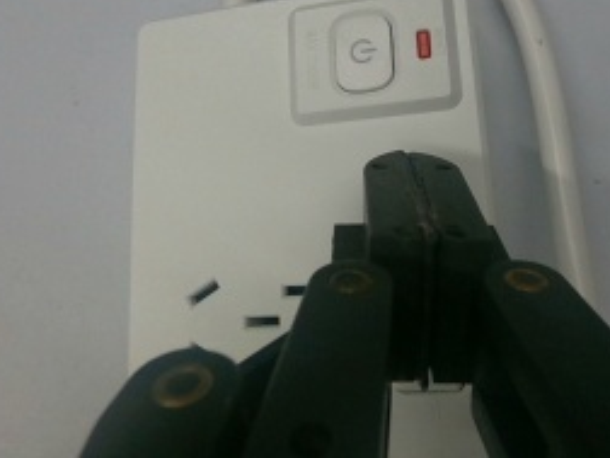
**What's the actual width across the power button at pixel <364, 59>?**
0.5 inches

